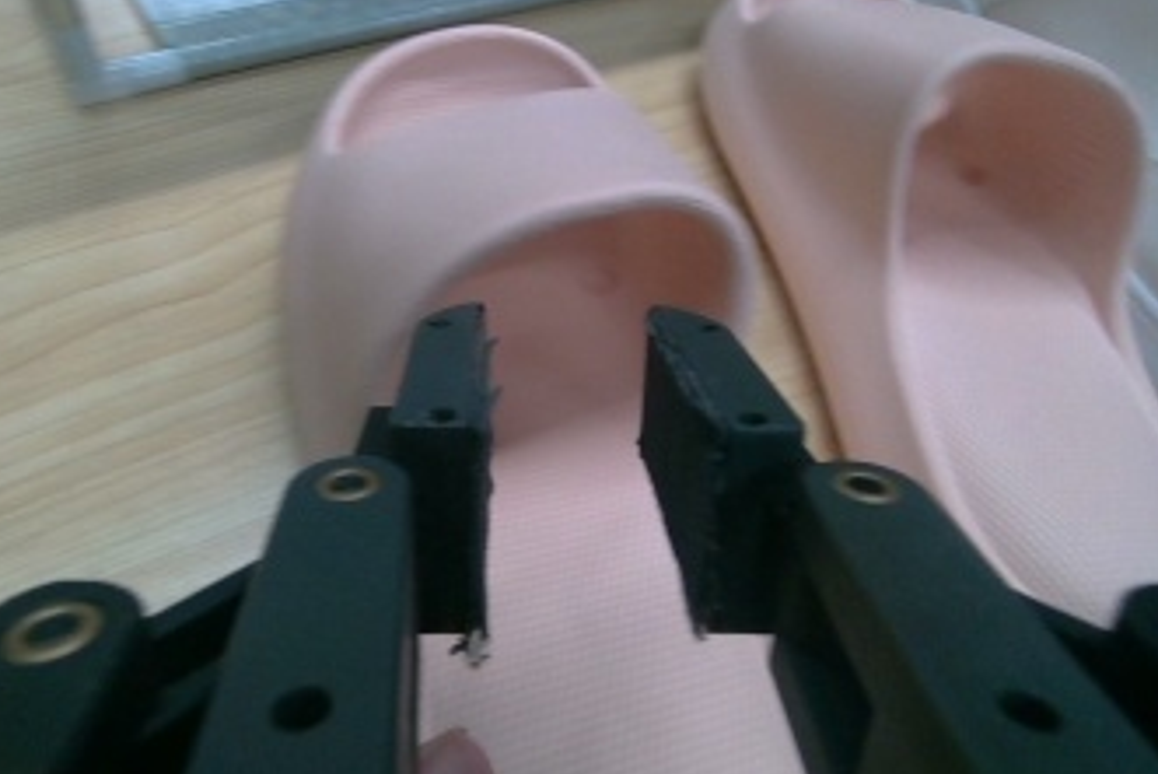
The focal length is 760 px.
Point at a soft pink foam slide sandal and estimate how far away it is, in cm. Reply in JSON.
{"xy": [988, 180], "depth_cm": 26.5}
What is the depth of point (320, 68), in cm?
26.9
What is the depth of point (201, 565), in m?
0.175
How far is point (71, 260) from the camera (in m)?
0.211
